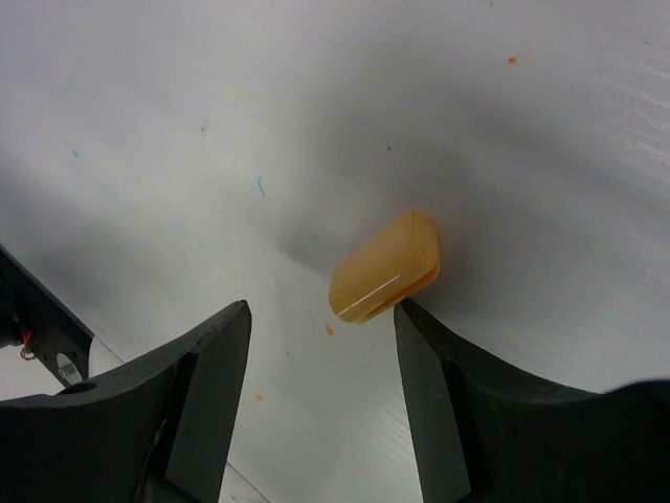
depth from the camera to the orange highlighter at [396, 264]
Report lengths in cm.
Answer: 12.5 centimetres, roughly.
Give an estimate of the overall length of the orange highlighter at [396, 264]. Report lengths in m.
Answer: 0.043 metres, roughly.
